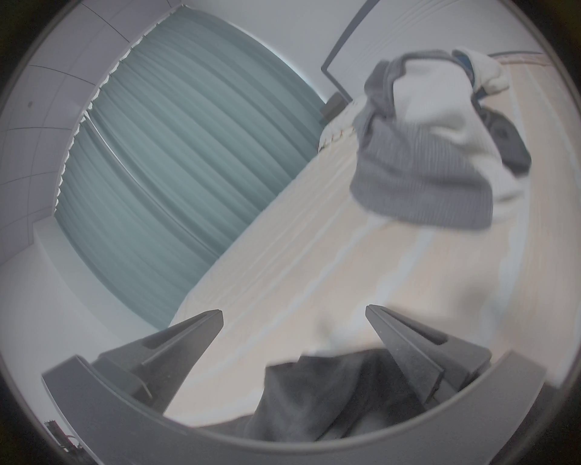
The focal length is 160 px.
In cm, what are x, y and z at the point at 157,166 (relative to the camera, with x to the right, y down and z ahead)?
(-118.8, -59.8, 107.5)

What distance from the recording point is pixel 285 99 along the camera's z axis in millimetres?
1108

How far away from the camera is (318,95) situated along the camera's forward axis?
1.128 m

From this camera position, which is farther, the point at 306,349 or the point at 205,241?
the point at 205,241

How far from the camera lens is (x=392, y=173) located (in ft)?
0.427

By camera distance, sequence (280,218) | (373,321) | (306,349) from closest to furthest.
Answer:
1. (373,321)
2. (306,349)
3. (280,218)

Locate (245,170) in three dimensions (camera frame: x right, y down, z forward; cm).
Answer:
(-37.4, -52.2, 124.4)

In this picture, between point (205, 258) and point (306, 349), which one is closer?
point (306, 349)

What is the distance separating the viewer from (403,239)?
0.430 ft

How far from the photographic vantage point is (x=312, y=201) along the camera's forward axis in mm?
401

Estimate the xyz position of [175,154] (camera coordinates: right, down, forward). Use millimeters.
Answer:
(-985, -675, 1084)

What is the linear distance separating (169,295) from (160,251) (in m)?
0.565

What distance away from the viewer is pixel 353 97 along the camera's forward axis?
82.4 cm

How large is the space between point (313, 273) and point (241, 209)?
125.5 cm

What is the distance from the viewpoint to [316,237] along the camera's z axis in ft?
0.854

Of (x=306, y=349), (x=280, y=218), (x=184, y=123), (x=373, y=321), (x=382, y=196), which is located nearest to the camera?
(x=373, y=321)

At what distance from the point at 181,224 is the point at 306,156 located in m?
1.291

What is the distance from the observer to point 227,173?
1223 millimetres

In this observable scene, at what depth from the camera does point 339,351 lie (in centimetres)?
10.4

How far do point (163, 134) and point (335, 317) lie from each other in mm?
1713

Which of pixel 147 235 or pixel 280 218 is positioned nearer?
pixel 280 218

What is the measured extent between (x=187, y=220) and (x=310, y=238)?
1.410 m

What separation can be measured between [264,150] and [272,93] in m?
0.530
